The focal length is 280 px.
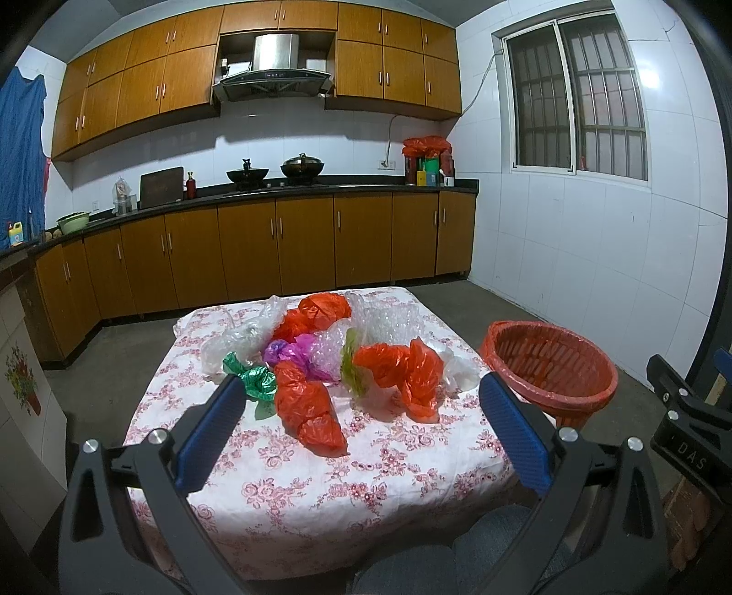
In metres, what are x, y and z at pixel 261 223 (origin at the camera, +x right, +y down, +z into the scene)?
(-0.647, -0.478, 1.645)

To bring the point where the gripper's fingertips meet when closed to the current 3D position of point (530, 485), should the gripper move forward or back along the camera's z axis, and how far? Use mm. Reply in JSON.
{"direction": "back", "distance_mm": 69}

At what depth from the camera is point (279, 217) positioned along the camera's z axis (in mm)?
1671

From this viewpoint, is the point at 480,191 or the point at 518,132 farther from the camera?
the point at 480,191

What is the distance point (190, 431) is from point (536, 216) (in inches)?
77.34

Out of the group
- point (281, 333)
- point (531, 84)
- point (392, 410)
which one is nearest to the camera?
point (392, 410)

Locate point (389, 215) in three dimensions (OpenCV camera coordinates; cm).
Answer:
(17.0, -58.2, 189.6)

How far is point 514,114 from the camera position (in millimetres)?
1537

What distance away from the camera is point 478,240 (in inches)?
84.12

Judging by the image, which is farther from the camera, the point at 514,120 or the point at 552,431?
the point at 514,120

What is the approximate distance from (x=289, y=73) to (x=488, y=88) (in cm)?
149.2

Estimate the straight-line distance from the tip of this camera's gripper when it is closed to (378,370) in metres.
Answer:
0.197

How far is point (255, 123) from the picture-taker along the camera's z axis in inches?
71.78

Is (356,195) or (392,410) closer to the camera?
(392,410)

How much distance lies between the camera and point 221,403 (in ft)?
0.293

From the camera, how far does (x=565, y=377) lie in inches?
19.53

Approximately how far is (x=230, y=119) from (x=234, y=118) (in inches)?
1.26

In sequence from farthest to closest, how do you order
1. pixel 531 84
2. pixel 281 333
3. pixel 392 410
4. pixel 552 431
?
pixel 531 84, pixel 281 333, pixel 392 410, pixel 552 431

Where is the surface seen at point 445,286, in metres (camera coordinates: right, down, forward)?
(0.650, -0.102, 2.190)

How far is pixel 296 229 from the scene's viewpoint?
1.734 m

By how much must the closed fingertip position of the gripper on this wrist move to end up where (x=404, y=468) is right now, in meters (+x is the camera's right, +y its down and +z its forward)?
(0.042, 0.141, 0.121)

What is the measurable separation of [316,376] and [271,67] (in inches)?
86.00

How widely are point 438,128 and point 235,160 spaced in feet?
6.153

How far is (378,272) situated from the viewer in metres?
2.031

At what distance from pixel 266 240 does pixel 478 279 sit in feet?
5.498

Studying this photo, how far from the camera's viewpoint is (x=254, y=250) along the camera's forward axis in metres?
1.689

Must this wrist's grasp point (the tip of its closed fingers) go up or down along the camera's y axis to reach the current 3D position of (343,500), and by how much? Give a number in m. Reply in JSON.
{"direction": "down", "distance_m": 0.157}
